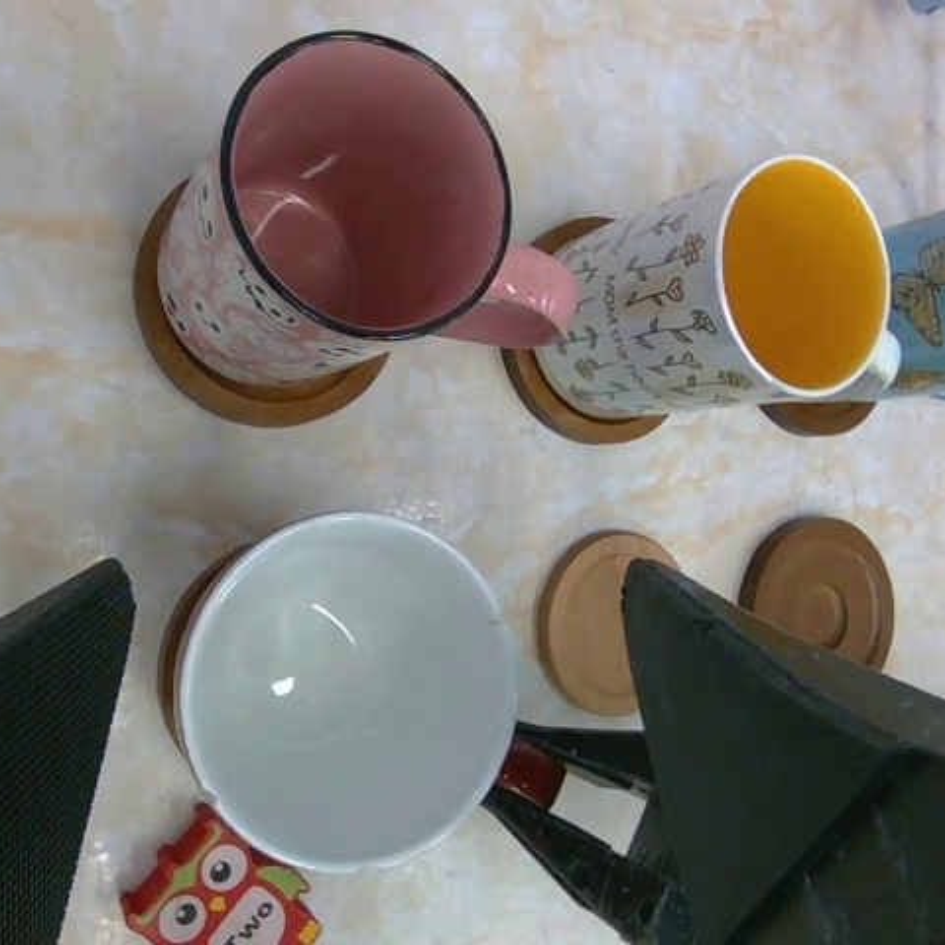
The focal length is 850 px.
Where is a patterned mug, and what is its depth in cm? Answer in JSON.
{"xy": [695, 274], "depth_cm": 29.2}
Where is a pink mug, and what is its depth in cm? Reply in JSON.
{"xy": [335, 254], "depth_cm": 34.7}
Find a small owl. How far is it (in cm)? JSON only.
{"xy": [219, 894], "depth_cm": 32.2}
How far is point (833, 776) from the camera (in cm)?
8.1
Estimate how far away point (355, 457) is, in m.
0.368
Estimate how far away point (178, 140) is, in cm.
34.1
